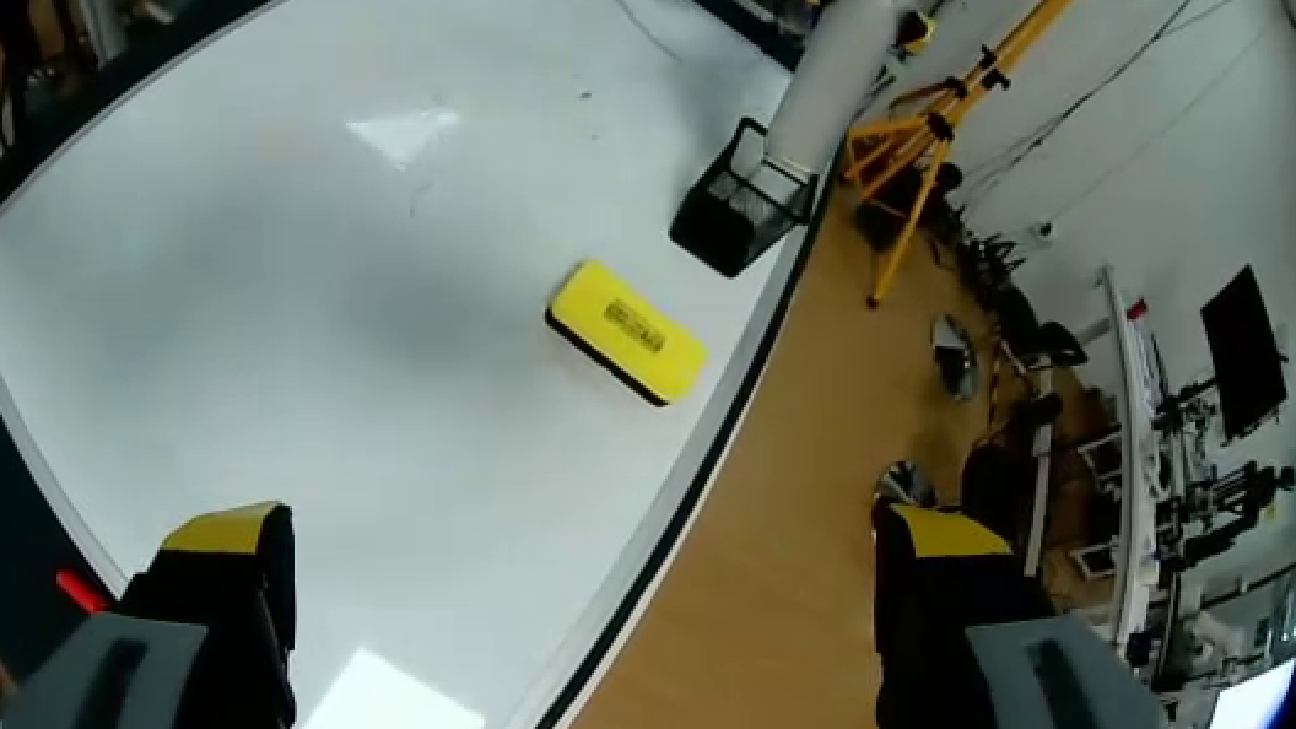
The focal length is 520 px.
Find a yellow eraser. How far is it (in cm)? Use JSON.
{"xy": [602, 315], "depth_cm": 34.9}
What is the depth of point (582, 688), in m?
0.257
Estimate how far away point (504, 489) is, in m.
0.300
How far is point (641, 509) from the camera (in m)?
0.322
